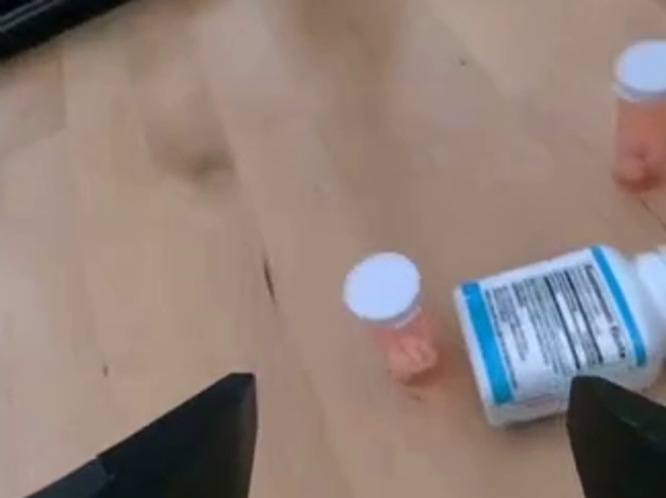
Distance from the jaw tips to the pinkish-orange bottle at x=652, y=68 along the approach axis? 16.2 centimetres
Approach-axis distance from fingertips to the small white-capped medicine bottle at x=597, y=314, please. 11.2 centimetres
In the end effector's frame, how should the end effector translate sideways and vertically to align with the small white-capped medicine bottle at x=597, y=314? 7.0 centimetres right / 3.2 centimetres down
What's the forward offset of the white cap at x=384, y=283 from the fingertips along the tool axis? 11.7 centimetres
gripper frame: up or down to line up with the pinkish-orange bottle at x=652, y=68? up
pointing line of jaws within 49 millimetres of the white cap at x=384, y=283 yes
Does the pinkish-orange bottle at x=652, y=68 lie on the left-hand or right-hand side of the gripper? right
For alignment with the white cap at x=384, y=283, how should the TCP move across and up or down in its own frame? 0.2 centimetres left / 2.3 centimetres down
